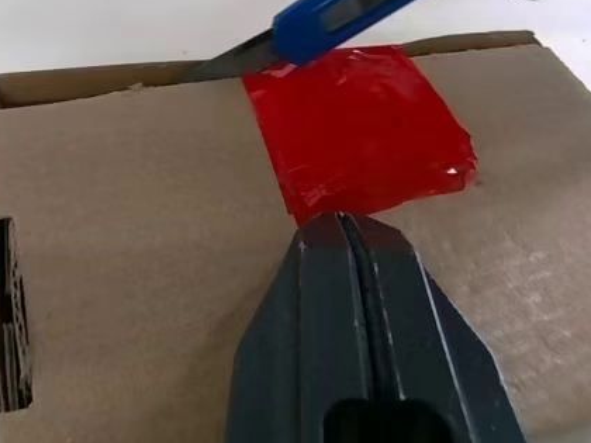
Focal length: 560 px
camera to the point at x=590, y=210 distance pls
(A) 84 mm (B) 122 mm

(B) 122 mm

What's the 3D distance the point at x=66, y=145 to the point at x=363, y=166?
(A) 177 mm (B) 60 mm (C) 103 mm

(B) 60 mm

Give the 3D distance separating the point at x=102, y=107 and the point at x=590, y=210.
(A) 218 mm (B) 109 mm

(B) 109 mm

